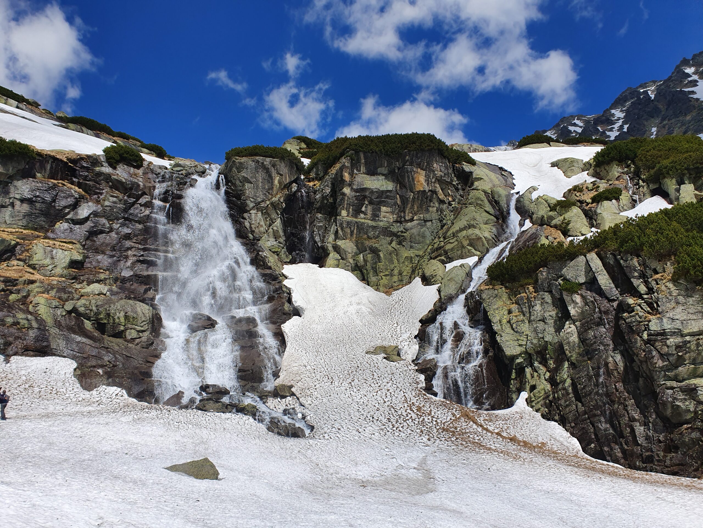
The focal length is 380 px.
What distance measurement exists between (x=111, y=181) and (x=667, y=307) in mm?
39560

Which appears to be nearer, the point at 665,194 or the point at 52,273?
the point at 52,273

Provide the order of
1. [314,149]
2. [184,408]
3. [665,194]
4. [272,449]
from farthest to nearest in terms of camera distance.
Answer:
[314,149]
[665,194]
[184,408]
[272,449]

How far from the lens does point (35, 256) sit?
2503 centimetres

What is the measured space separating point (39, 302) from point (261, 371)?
13.2 m

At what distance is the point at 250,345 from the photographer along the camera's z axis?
84.3 feet

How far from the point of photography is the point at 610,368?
18.1 meters

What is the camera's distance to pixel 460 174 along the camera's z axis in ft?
145

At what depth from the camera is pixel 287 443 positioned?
1662 cm

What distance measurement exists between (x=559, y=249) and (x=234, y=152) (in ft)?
115

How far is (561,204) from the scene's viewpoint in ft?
108

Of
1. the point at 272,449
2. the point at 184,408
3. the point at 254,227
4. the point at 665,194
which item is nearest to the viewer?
the point at 272,449

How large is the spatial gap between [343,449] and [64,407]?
12.6 m

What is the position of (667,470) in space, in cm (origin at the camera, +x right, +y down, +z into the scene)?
(1254, 818, 1509)

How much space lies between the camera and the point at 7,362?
18906mm

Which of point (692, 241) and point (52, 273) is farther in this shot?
point (52, 273)

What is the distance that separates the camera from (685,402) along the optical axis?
15.3 metres

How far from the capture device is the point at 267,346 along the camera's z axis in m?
26.2

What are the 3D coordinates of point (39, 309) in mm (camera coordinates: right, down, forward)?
(-17655, 2571, 21500)

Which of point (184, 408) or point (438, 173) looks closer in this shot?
point (184, 408)

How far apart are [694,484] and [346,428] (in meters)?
13.5

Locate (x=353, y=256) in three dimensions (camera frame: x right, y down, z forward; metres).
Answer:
(0.22, -0.76, 39.84)

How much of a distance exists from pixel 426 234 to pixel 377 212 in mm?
5730
